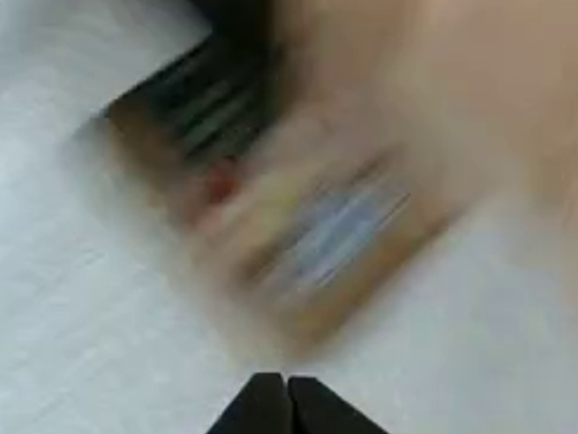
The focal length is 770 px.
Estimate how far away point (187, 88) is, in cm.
20.5
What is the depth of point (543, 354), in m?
0.189
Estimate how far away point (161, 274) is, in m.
0.194
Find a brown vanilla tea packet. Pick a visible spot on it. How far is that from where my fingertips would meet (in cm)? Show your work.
Where the fingertips would meet: at (298, 419), depth: about 11.0 cm
Brown vanilla tea packet: at (307, 208), depth: about 19.7 cm
Forward = object depth - fingertip depth = 19.7 - 11.0 = 8.7 cm
Right of the fingertips: about 1.0 cm
Down from the fingertips: about -3.9 cm
Straight-line distance = sqrt(forward^2 + right^2 + down^2) = sqrt(8.7^2 + 1.0^2 + (-3.9)^2) = 9.6 cm
